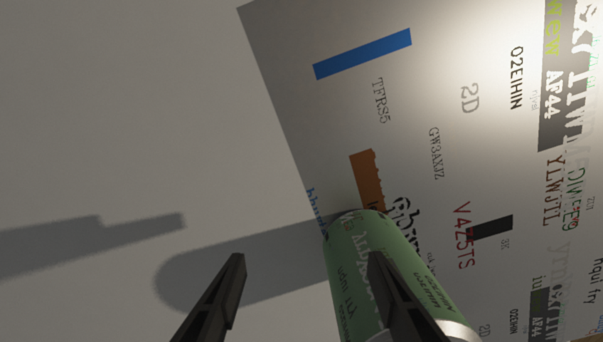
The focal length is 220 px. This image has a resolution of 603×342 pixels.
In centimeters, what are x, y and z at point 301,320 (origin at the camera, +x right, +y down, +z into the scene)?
(0.0, 17.2, 25.8)

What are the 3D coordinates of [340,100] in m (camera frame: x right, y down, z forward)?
(0.030, -0.054, 0.172)

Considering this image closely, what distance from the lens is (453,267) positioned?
0.783 ft

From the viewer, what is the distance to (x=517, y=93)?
17.6 cm

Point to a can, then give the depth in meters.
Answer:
(355, 287), 0.139 meters

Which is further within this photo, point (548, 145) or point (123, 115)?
point (548, 145)

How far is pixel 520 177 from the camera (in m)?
0.203

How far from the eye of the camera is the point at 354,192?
0.201 metres

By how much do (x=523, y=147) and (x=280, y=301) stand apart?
10.72 inches

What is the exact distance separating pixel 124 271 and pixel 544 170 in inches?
15.91

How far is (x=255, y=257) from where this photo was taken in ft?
0.729

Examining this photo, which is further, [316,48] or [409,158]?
[409,158]

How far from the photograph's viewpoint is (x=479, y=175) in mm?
200

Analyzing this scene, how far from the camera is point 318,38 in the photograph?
0.156 meters

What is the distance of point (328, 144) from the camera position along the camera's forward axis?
0.184 meters

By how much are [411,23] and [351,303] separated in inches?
7.39

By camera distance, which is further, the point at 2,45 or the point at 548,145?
the point at 548,145

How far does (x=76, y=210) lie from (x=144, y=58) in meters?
0.147
